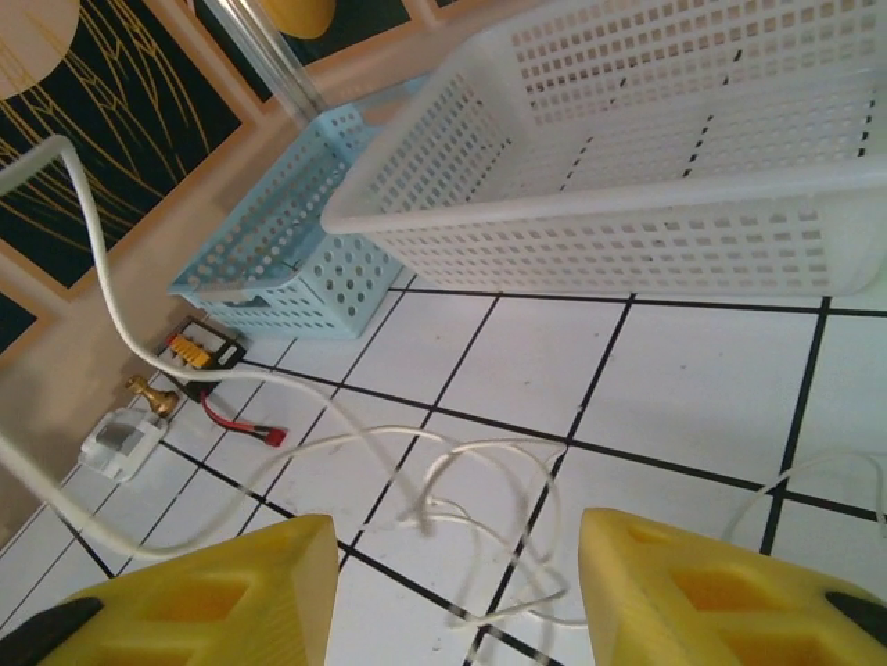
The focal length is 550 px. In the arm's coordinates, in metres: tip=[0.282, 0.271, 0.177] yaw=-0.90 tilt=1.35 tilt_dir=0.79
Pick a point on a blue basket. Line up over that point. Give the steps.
Blue basket: pixel (306, 287)
Where the gripper would land: below the picture
Offset right in the picture ~ -0.161 m
Offset up in the picture ~ 0.285 m
Picture right, in the arm's axes = (cos(yaw), sin(yaw)) = (cos(-0.90), sin(-0.90)) = (0.622, -0.783)
Picture up, in the arm's axes = (-sin(yaw), cos(yaw)) = (0.783, 0.622)
Move = offset right * picture right + offset up * picture up = -0.161 * (0.622, -0.783) + 0.285 * (0.783, 0.622) = (0.123, 0.303) m
Target = tip + move = (0.282, 0.271) + (0.123, 0.303) = (0.405, 0.574) m
Distance to move = sqrt(0.123**2 + 0.303**2) = 0.327 m
Lined up to begin with (within 0.02 m)? 0.327 >= 0.02, so no
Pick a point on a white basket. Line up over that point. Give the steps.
White basket: pixel (688, 146)
Where the gripper would land: below the picture
Offset right in the picture ~ 0.124 m
Offset up in the picture ~ 0.341 m
Picture right, in the arm's axes = (cos(yaw), sin(yaw)) = (cos(-0.90), sin(-0.90)) = (0.622, -0.783)
Picture up, in the arm's axes = (-sin(yaw), cos(yaw)) = (0.783, 0.622)
Move = offset right * picture right + offset up * picture up = 0.124 * (0.622, -0.783) + 0.341 * (0.783, 0.622) = (0.344, 0.115) m
Target = tip + move = (0.282, 0.271) + (0.344, 0.115) = (0.626, 0.386) m
Distance to move = sqrt(0.344**2 + 0.115**2) = 0.363 m
Lined up to begin with (within 0.02 m)? 0.363 >= 0.02, so no
